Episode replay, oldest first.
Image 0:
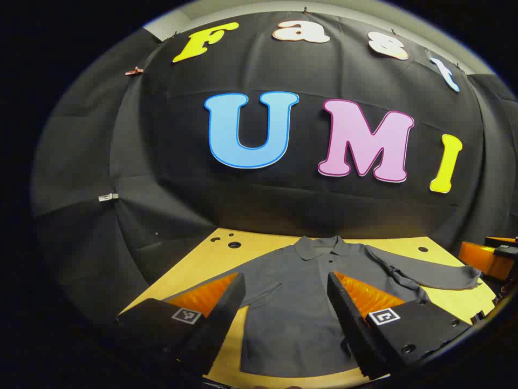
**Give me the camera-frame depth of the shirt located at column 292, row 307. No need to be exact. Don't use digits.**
thirty-two centimetres

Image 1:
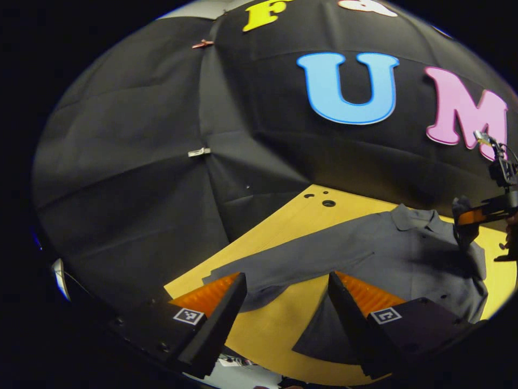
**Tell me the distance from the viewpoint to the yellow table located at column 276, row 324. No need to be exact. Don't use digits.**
twenty-three centimetres

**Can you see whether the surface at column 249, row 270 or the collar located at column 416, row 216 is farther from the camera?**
the collar located at column 416, row 216

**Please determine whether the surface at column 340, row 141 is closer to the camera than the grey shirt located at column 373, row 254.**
no

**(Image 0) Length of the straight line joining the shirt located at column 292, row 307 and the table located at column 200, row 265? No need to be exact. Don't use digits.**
thirty-two centimetres

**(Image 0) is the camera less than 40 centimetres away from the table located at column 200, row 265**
no

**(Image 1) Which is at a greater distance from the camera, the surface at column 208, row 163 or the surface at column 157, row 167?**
the surface at column 208, row 163

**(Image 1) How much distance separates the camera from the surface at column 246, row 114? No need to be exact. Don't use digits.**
seventy-two centimetres

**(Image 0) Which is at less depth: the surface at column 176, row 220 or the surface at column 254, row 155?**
the surface at column 254, row 155

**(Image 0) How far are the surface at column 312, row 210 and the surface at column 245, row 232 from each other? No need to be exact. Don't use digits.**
thirty-one centimetres

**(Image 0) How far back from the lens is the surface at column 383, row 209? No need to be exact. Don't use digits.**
fifty-four centimetres

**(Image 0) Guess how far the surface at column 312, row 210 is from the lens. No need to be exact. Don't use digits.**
sixty-three centimetres

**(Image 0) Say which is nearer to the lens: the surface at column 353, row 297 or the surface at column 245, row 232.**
the surface at column 353, row 297

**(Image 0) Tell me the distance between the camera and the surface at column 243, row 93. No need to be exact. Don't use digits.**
fifty-one centimetres

